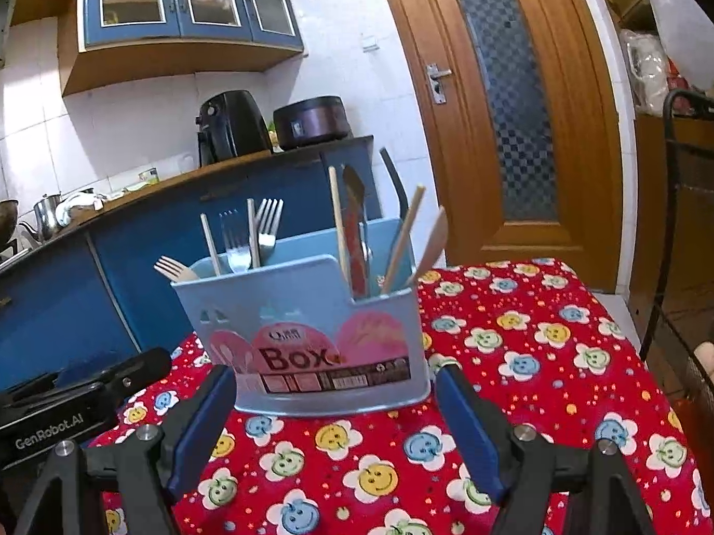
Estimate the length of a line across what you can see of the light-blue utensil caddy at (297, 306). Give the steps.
Actual size ≈ 15.7 cm
Edges: (283, 238), (320, 415)
Size in pixels = sqrt((320 - 283)^2 + (415 - 238)^2) = 181 px
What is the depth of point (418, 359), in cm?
23.7
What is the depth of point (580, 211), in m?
1.018
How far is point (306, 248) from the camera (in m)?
0.268
